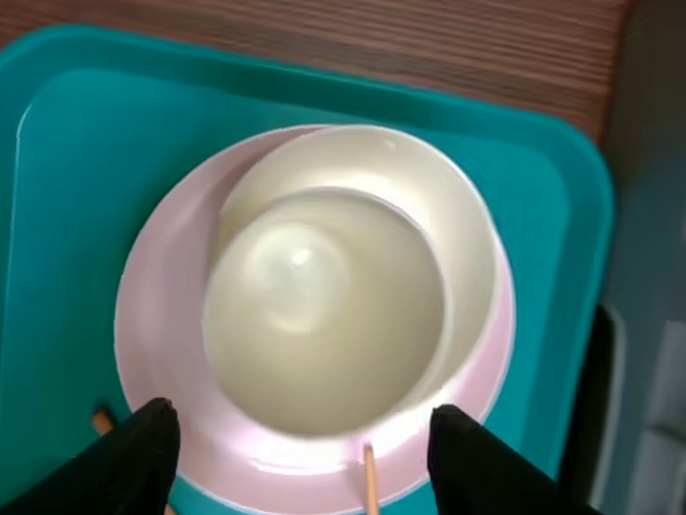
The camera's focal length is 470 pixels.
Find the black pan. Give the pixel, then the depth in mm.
No black pan visible.
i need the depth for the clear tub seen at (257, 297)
Not in frame.
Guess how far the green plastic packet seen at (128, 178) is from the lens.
Not in view.
At which pixel can you see the plate, and how far away, in mm?
(155, 378), 207 mm
